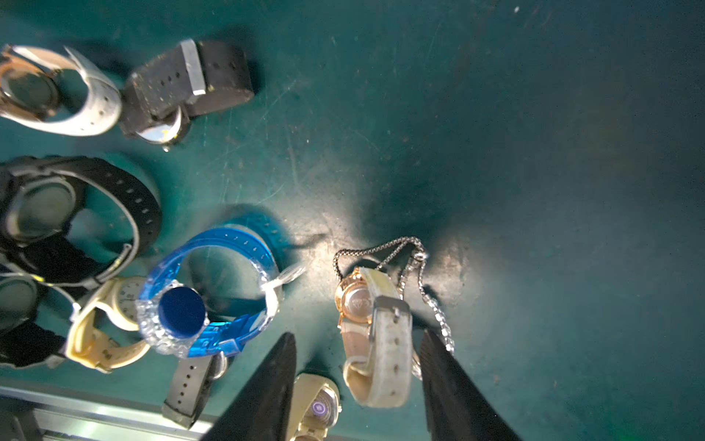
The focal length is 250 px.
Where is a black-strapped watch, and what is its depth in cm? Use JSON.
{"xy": [67, 267], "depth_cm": 15.4}
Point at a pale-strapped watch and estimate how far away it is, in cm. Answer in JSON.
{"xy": [94, 350], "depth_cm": 16.6}
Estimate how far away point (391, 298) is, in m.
0.098
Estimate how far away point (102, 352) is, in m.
0.171
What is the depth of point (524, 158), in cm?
12.1
